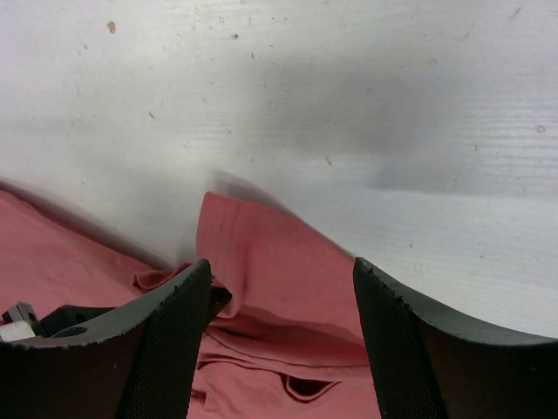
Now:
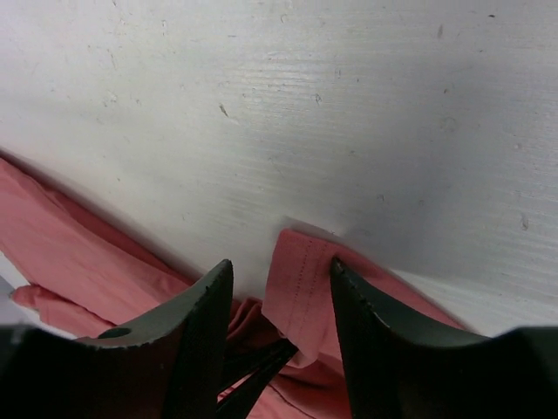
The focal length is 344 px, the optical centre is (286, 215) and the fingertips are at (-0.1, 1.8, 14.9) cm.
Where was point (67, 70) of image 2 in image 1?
[45, 100]
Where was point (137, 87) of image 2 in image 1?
[94, 107]
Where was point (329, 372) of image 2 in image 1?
[254, 321]
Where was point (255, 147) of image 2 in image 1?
[174, 138]
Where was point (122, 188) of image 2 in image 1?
[85, 190]
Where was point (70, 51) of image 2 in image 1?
[48, 86]
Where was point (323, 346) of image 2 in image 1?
[246, 297]
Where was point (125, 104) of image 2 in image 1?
[87, 120]
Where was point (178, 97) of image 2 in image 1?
[122, 110]
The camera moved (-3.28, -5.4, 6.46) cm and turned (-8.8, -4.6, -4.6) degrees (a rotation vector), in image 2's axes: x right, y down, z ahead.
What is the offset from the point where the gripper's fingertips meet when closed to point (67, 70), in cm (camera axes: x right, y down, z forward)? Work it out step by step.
In image 1: (45, 100)
Lens distortion: small
With the camera's turn undone = (45, 100) rotated by (8.8, 4.6, 4.6) degrees = (81, 27)
Shift in y = 27 - 70 = -43 px
Pixels from centre = 27 - 215 = -188 px
Depth = (focal length * move down - pixels from centre * move ahead) / shift = (344 * (-5.4) - (-188) * 6.46) / (-43) = (-1857.6 - (-1214.48)) / (-43) = -643.12 / (-43) = 15.0 cm
Right of the camera = (x - centre x) * depth / focal length = (67 - 286) * 15.0 / 344 = -9.5 cm
Down from the camera = (y - centre y) * depth / focal length = (70 - 215) * 15.0 / 344 = -6.3 cm
From the fingertips = (right, down, depth) - fingertips = (-9.5, -6.3, 15.0) - (-0.1, 1.8, 14.9) = (-9.4, -8.1, 0.1) cm
Would closing now pinch that exact spot? no
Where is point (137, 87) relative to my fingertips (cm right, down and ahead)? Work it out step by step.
In image 1: (94, 107)
Lens distortion: small
With the camera's turn undone = (94, 107) rotated by (8.8, 4.6, 4.6) degrees = (129, 37)
Shift in y = 37 - 87 = -50 px
Pixels from centre = 37 - 215 = -178 px
Depth = (focal length * move down - pixels from centre * move ahead) / shift = (344 * (-5.4) - (-178) * 6.46) / (-50) = (-1857.6 - (-1149.88)) / (-50) = -707.72 / (-50) = 14.2 cm
Right of the camera = (x - centre x) * depth / focal length = (137 - 286) * 14.2 / 344 = -6.2 cm
Down from the camera = (y - centre y) * depth / focal length = (87 - 215) * 14.2 / 344 = -5.3 cm
From the fingertips = (right, down, depth) - fingertips = (-6.2, -5.3, 14.2) - (-0.1, 1.8, 14.9) = (-6.1, -7.1, -0.7) cm
Would closing now pinch that exact spot? no
